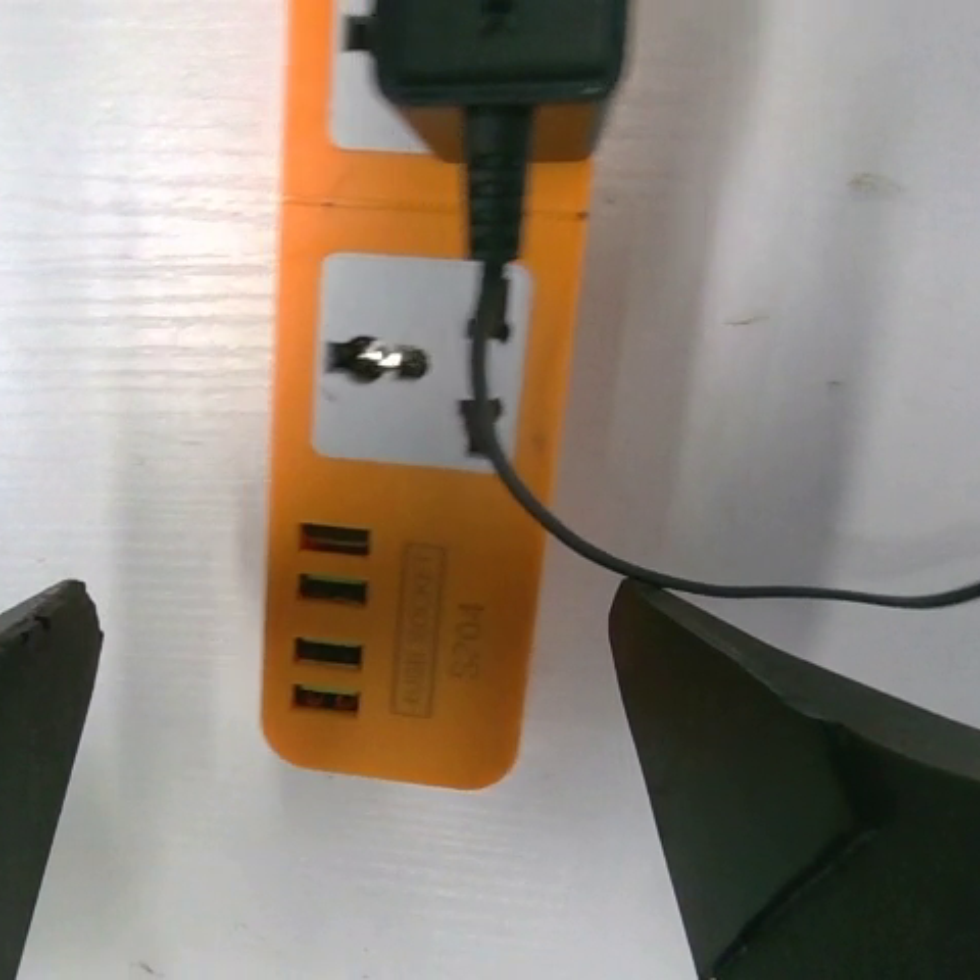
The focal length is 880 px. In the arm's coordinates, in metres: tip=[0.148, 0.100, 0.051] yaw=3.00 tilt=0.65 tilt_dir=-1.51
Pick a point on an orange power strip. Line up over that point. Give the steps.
Orange power strip: pixel (407, 542)
Where the gripper would land: (363, 587)
Offset right in the picture ≈ 0.008 m
Offset up in the picture ≈ 0.008 m
Picture right, in the arm's axes = (cos(yaw), sin(yaw)) = (cos(3.00), sin(3.00)) = (-0.990, 0.141)
Picture up, in the arm's axes = (-sin(yaw), cos(yaw)) = (-0.141, -0.990)
Move = offset right * picture right + offset up * picture up = 0.008 * (-0.990, 0.141) + 0.008 * (-0.141, -0.990) = (-0.009, -0.007) m
New position = tip + move = (0.148, 0.100) + (-0.009, -0.007) = (0.139, 0.093) m
Length of the move = sqrt((-0.009)^2 + (-0.007)^2) = 0.011 m
Lined up already (within 0.02 m)? 0.011 < 0.02, so yes
